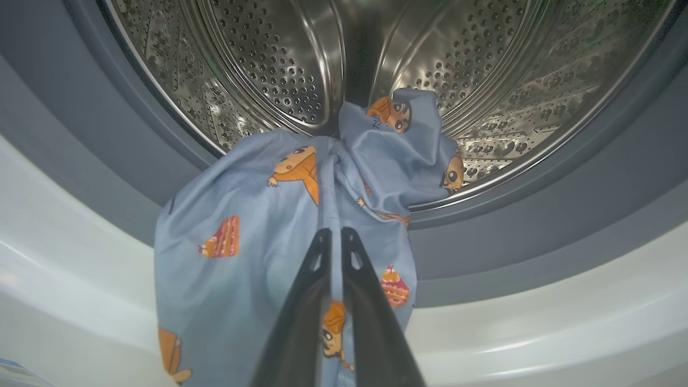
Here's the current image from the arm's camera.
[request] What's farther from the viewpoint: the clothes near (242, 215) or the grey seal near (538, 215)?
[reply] grey seal
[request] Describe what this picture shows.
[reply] A gripper is in front of a blue cloth with cartoon figures and cake slices on it, which is hanging out of the open drum of a washing machine.
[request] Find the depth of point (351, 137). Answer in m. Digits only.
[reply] 0.203
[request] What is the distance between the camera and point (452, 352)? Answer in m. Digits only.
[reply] 0.193
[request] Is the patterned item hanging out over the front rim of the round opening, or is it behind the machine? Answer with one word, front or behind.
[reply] Front
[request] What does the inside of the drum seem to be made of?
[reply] It seems to be made of shiny metal with small holes in it.
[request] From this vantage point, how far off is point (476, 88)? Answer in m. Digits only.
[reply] 0.434
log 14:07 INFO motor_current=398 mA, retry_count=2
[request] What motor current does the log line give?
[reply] The log line gives a motor current of 398 mA.
